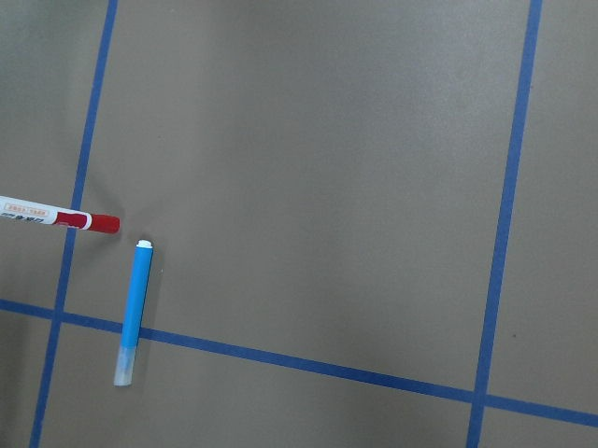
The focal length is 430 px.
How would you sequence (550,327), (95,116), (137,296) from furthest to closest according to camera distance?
(95,116)
(137,296)
(550,327)

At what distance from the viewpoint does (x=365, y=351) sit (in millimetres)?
378

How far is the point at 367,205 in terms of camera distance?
0.387 metres

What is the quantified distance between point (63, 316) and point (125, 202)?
0.127m

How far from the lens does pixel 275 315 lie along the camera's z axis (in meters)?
0.391

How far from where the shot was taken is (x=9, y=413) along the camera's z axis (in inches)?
16.45

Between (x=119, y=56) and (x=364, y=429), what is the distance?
424 mm

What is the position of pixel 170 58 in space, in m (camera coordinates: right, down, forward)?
(-0.126, -0.161, 0.423)

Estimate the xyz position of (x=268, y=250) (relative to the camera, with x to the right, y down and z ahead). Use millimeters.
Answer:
(-28, 26, 396)

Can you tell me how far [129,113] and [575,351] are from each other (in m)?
0.455

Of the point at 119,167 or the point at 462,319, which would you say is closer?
the point at 462,319

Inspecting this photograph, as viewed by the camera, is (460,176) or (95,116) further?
(95,116)

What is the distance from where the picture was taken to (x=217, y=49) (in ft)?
1.368

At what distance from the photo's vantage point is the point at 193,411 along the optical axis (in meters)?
0.394

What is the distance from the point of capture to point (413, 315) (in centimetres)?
37.5

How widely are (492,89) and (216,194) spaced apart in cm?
26.6

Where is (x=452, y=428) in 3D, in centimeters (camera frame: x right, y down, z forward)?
(13.0, 17.5, 36.4)

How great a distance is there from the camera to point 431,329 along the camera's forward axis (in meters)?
0.372

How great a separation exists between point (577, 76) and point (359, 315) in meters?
0.281

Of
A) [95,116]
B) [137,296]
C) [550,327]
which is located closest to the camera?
[550,327]

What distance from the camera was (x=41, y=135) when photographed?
436mm

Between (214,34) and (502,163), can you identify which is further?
(214,34)

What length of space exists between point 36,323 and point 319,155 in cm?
32.0
